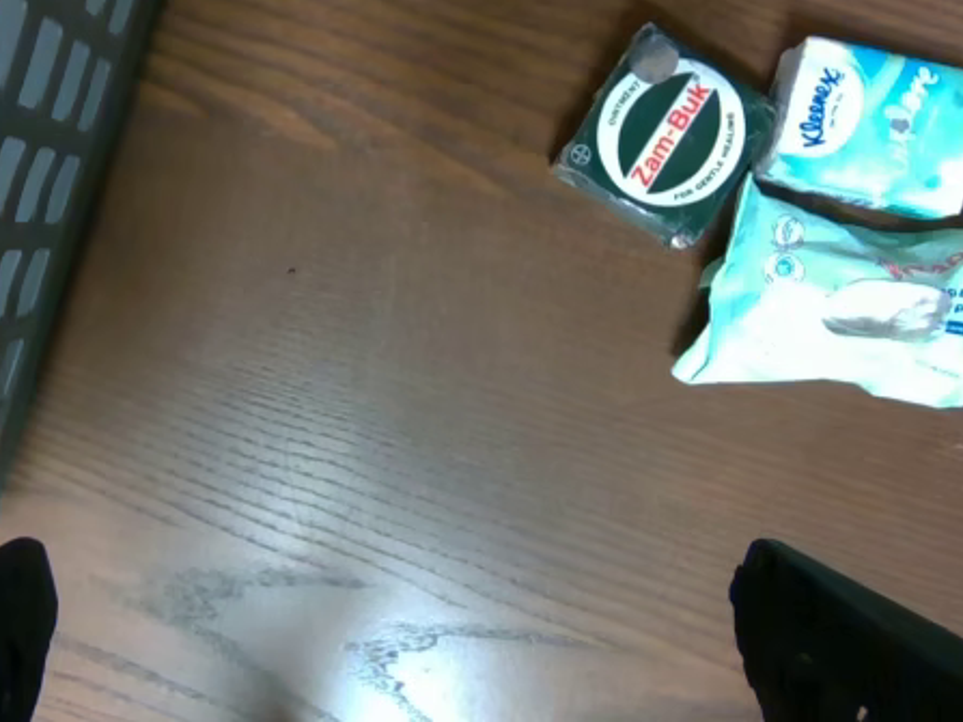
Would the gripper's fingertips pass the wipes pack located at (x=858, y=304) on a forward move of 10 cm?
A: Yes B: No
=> B: No
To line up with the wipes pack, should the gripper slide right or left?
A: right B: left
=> A: right
